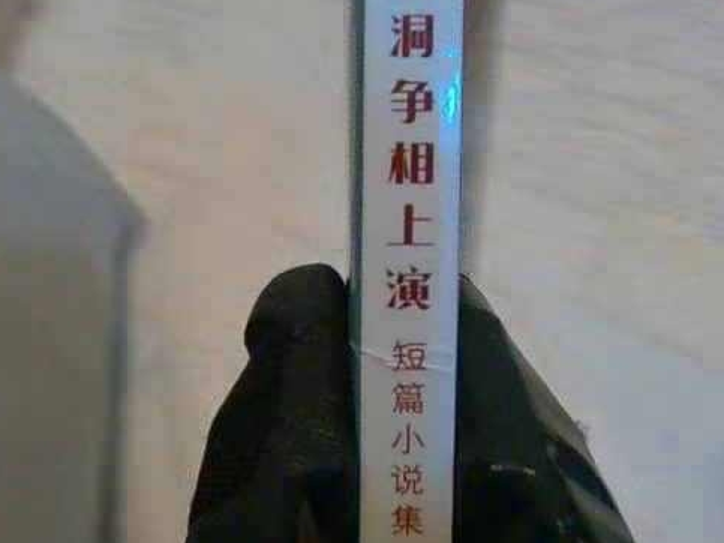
Range to point (688, 393)? -> approximately 12.3 inches
Give the depth of point (236, 408) relative to the camera. -> approximately 2.7 inches
Given 5 inches, is point (424, 186) nearer the camera than that? Yes or no? -> yes
How far away from the viewer does point (203, 225) sit? -> approximately 15.7 inches
From the camera, how far is point (228, 245)? -> approximately 15.1 inches
Report the point-to-point distance between point (236, 408) and point (228, 245). -> approximately 12.8 inches
